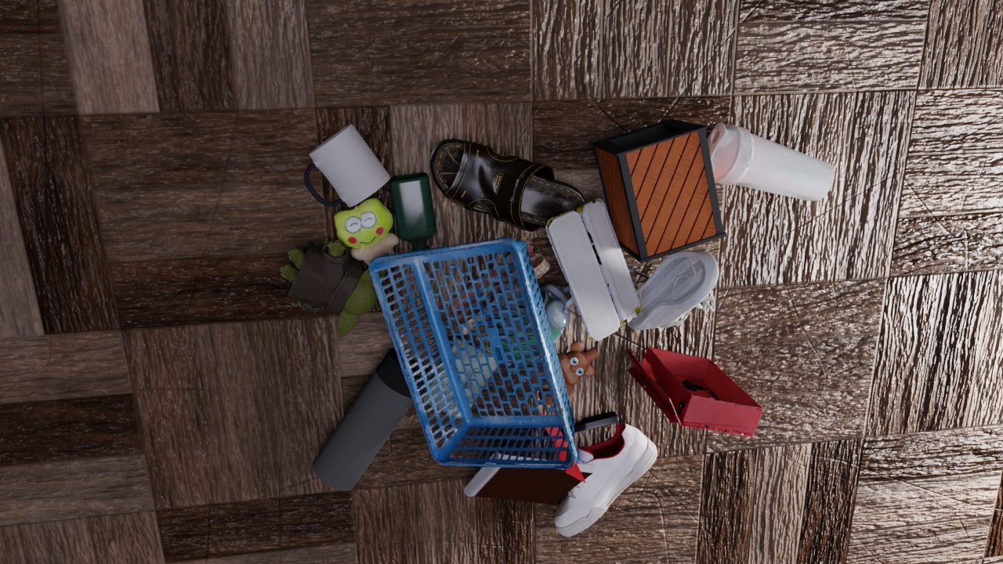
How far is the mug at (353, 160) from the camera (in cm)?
107.5
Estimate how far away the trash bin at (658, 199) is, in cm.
113.1
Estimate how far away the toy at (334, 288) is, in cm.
112.7
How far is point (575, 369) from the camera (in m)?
1.214
